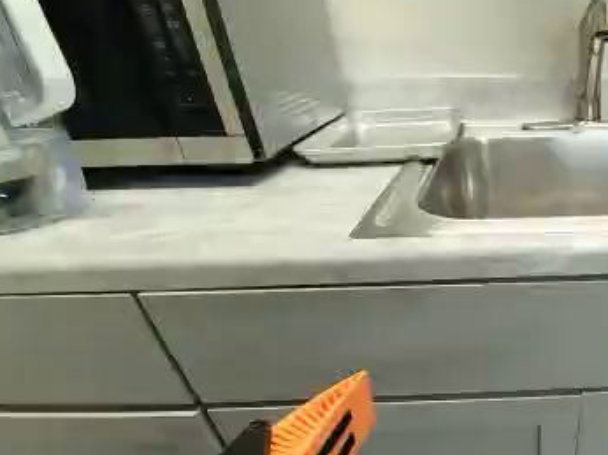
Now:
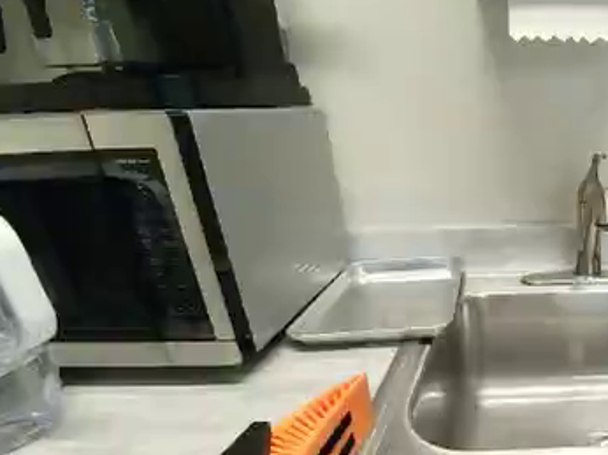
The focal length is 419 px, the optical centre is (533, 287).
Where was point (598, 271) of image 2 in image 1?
[598, 115]
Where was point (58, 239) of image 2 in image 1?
[65, 23]
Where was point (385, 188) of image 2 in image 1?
[380, 31]
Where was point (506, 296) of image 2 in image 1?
[506, 139]
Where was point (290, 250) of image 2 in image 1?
[289, 71]
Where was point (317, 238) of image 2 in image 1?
[314, 72]
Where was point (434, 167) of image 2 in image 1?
[430, 6]
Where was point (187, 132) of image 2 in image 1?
out of view
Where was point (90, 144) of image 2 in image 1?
out of view
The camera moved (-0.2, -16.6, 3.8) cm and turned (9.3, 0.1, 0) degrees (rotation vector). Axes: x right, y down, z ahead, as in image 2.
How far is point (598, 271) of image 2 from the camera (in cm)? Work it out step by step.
Same point in image 1: (598, 115)
Lens distortion: small
With the camera's turn undone = (598, 115) rotated by (-9.3, -0.1, 0) degrees = (594, 190)
Shift in y = 190 - 271 = -81 px
Pixels from centre = 190 - 287 = -97 px
Depth = (focal length × move down - pixels from centre × move ahead) / shift = (419 × (-16.6) - (-97) × 3.8) / (-81) = (-6955.4 - (-368.6)) / (-81) = -6586.8 / (-81) = 81.3 cm
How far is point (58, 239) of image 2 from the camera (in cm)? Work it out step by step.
Same point in image 1: (65, 23)
Lens distortion: too large to triangulate
Depth by eye ≈ 44.1 cm
